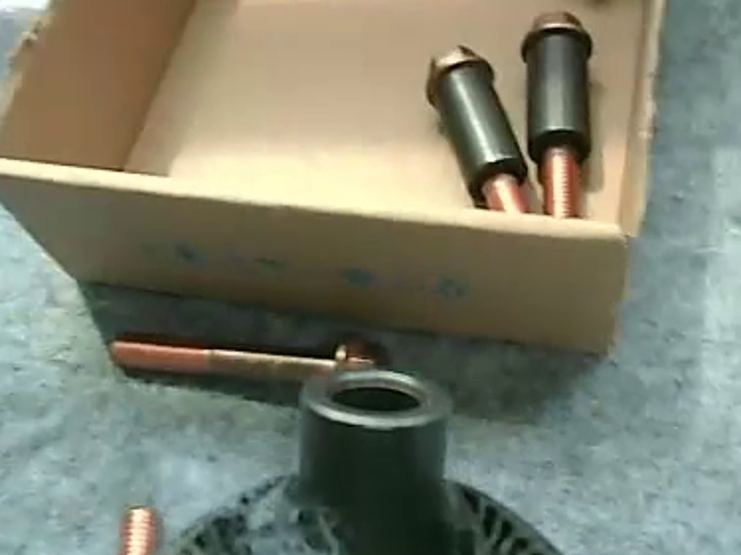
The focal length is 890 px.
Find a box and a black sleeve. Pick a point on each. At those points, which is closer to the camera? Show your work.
Box: pixel (297, 251), depth ≈ 21.1 cm
Black sleeve: pixel (376, 461), depth ≈ 10.2 cm
Depths: 10.2 < 21.1
Answer: black sleeve
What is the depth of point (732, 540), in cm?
20.0
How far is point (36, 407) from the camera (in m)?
0.238
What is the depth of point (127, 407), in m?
0.235
